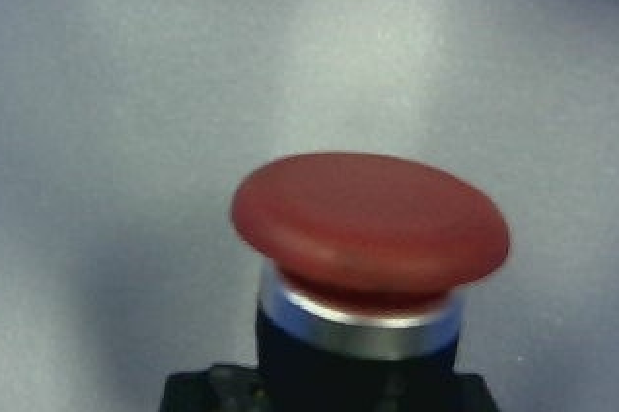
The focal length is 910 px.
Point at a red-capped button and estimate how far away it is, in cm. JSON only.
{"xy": [363, 230], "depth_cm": 13.0}
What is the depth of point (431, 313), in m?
0.130
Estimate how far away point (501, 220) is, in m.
0.138
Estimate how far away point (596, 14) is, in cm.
15.5
